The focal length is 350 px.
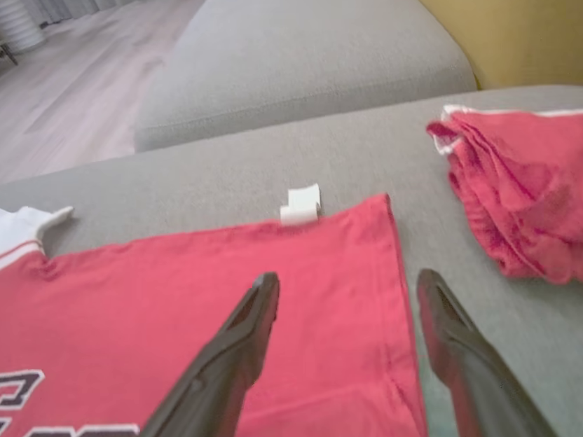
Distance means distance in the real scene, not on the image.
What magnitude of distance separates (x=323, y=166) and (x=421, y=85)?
29.5cm

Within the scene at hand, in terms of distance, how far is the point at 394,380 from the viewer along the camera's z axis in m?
0.155

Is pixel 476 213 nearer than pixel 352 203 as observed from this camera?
Yes

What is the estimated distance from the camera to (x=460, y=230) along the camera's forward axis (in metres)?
0.218

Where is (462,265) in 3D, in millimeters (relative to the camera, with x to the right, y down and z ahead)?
(105, 28, 199)

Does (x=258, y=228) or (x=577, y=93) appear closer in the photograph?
(x=258, y=228)

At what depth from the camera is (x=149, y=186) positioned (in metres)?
0.344

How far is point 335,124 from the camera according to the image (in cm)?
37.0

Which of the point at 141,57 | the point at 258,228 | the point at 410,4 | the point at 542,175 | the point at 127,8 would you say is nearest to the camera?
the point at 542,175

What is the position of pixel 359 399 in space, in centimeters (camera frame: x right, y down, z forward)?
(3.1, 8.6, 15.3)

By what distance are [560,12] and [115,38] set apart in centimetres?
271.2

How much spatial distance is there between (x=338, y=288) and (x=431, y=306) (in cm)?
12.1

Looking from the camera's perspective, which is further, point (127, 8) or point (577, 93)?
point (127, 8)

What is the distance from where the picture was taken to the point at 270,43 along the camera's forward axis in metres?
0.610

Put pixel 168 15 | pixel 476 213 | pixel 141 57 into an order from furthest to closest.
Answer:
1. pixel 168 15
2. pixel 141 57
3. pixel 476 213

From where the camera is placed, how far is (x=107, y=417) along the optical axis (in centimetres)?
18.5

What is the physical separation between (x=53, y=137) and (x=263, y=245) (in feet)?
5.359

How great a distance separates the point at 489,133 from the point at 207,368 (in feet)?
0.671

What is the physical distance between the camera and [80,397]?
196 millimetres

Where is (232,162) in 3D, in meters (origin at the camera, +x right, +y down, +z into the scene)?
(-0.055, -0.052, 0.345)

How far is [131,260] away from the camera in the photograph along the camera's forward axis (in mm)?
261

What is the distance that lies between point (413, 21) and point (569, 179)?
553 millimetres

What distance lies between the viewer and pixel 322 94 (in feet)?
1.690
